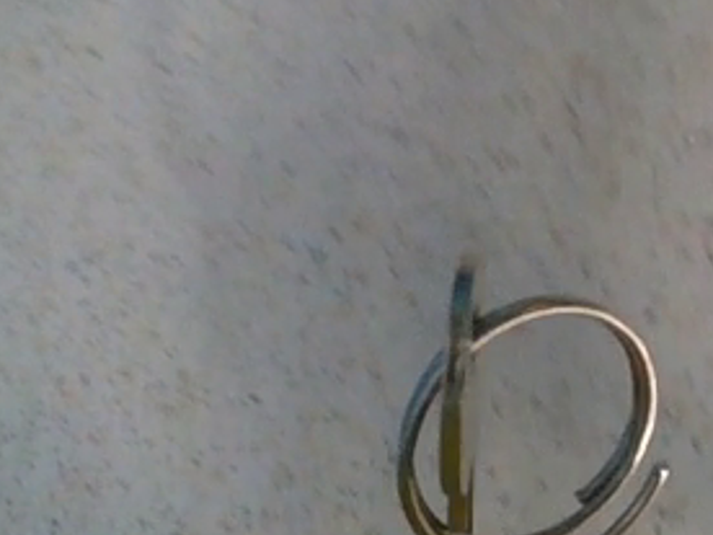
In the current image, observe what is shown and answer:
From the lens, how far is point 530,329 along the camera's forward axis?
235 millimetres

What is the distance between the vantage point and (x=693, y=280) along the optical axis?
212mm

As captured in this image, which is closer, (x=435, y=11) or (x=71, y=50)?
(x=435, y=11)

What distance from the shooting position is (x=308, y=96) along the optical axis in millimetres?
285

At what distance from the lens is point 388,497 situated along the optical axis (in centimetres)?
25.6

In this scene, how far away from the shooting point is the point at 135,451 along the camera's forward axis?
0.31 m

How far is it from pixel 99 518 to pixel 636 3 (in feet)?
0.72

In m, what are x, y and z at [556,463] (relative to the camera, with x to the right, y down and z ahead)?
(0.046, 0.045, 0.228)

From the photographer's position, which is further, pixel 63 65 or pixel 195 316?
pixel 63 65

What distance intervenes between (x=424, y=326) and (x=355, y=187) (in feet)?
0.14

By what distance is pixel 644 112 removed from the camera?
0.22 meters

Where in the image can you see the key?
(463, 404)

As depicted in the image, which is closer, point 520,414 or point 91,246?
point 520,414

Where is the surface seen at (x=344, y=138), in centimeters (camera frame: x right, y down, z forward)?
(-0.3, -3.5, 27.5)

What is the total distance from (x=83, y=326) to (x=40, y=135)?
0.07 m

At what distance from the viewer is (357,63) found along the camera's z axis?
0.902 feet

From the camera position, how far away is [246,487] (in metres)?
0.28

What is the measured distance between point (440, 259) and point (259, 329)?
0.205 ft
